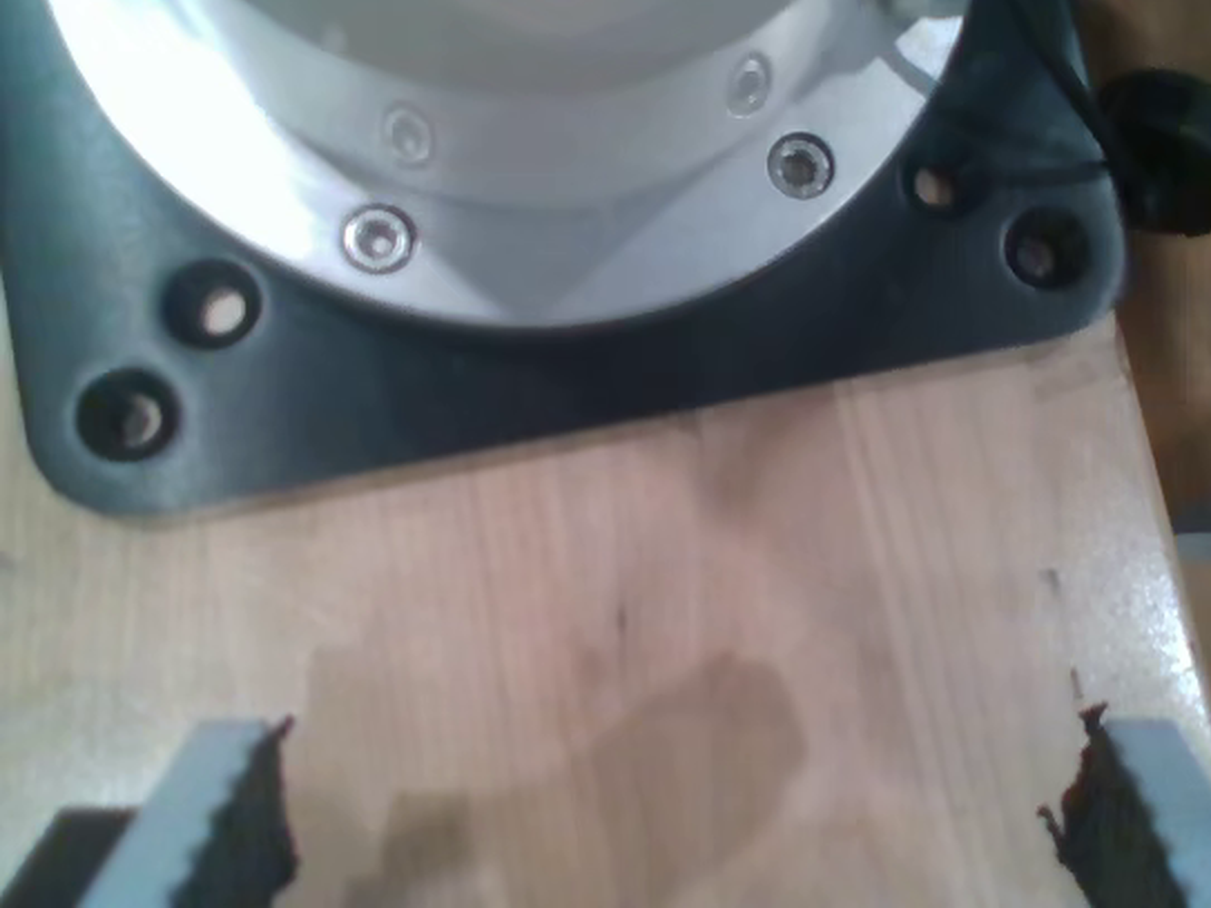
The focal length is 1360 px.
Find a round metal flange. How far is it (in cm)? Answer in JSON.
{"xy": [567, 250], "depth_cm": 14.7}
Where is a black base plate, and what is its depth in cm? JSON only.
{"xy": [335, 389], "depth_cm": 17.4}
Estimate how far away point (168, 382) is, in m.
0.17
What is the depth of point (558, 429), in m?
0.17
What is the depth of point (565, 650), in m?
0.18
